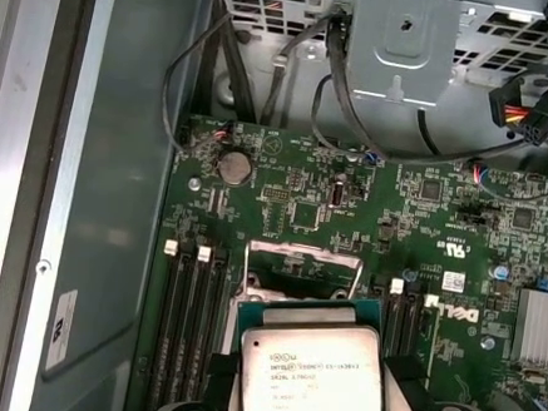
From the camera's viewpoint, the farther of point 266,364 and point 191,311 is point 191,311.
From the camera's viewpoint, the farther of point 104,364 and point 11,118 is point 11,118.
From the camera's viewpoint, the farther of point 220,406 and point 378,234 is point 378,234.
